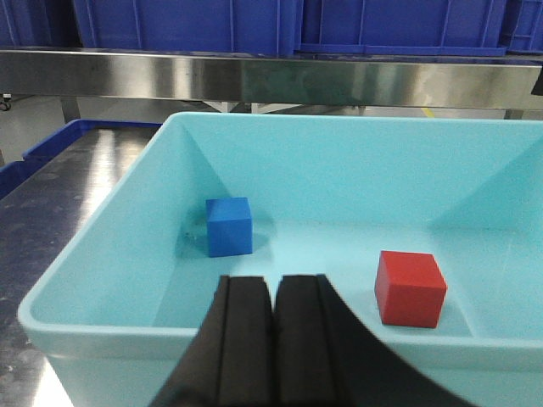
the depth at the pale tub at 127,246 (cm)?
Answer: 23.5 centimetres.
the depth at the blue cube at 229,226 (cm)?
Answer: 32.4 centimetres.
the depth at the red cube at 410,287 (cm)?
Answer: 25.5 centimetres.
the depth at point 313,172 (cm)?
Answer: 36.5 centimetres.
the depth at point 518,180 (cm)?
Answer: 36.1 centimetres.
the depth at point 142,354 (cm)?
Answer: 14.8 centimetres.
